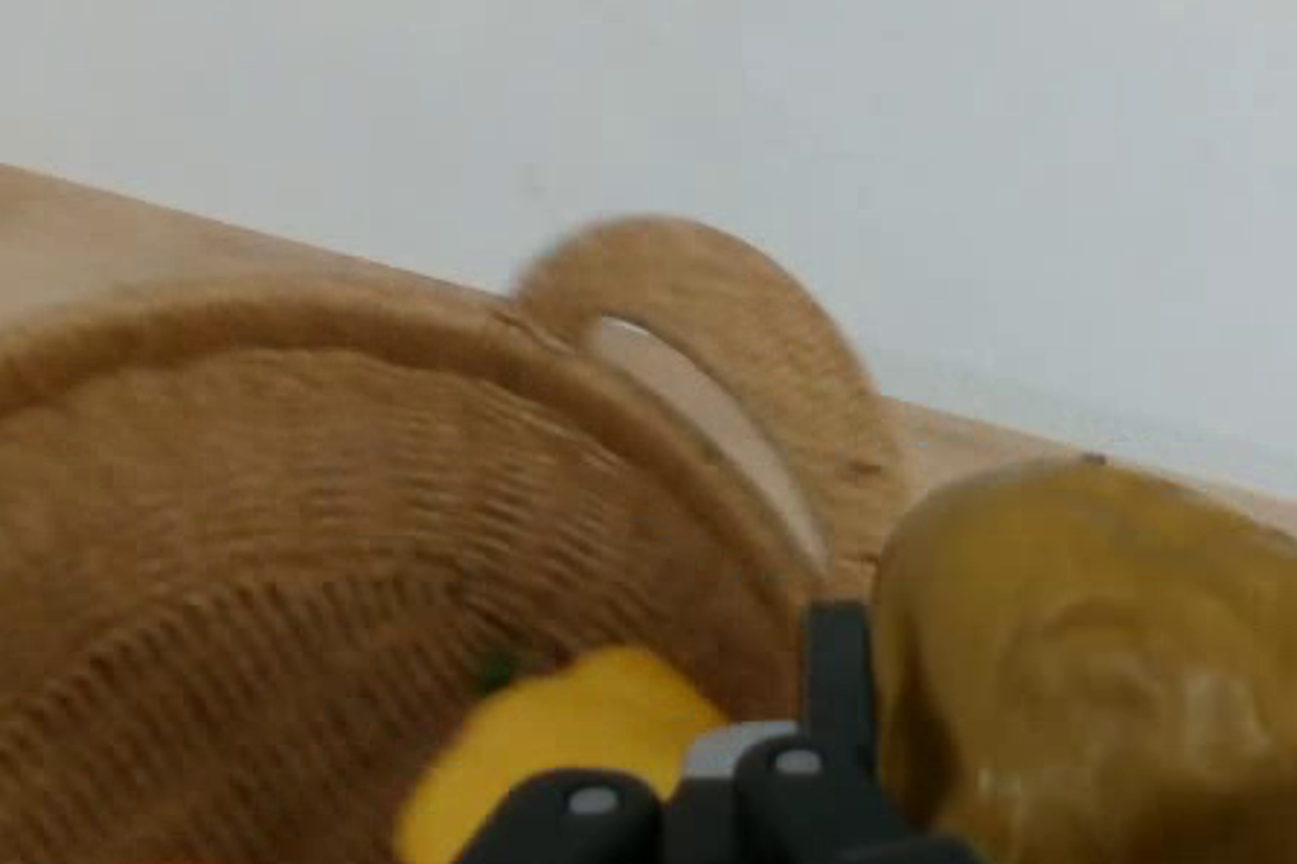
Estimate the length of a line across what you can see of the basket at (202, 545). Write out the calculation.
Actual size ≈ 13.4 cm
Edge pixels: (112, 300), (389, 828)
Size in the image = sqrt((389 - 112)^2 + (828 - 300)^2) = 596 px
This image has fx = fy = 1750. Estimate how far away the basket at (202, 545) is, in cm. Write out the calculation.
Depth = focal length * actual size / size in the image = 1750 * 13.4 / 596 = 39.3 cm
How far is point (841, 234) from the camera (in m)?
0.465
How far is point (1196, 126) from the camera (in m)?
0.476
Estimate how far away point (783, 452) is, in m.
0.330
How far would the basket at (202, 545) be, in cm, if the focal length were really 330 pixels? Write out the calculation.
Depth = focal length * actual size / size in the image = 330 * 13.4 / 596 = 7.4 cm
